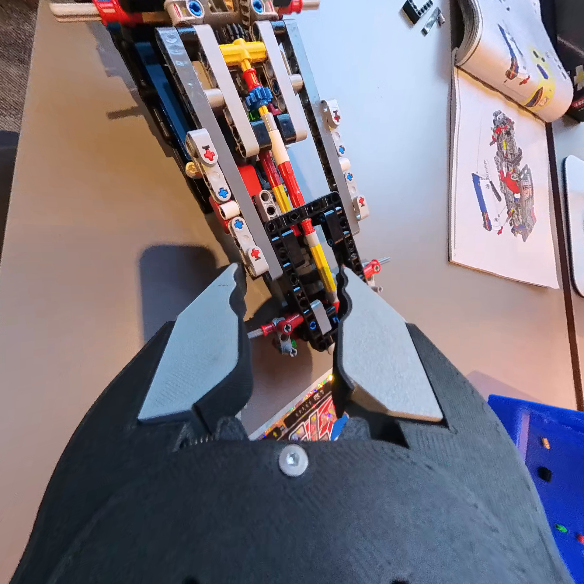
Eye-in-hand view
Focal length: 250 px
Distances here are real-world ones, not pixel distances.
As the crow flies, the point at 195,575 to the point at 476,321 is 31.9cm.
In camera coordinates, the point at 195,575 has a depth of 3.7cm.
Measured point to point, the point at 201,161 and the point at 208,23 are 6.6cm apart.
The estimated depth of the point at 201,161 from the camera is 11.6cm.
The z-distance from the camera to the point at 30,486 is 12.8cm.
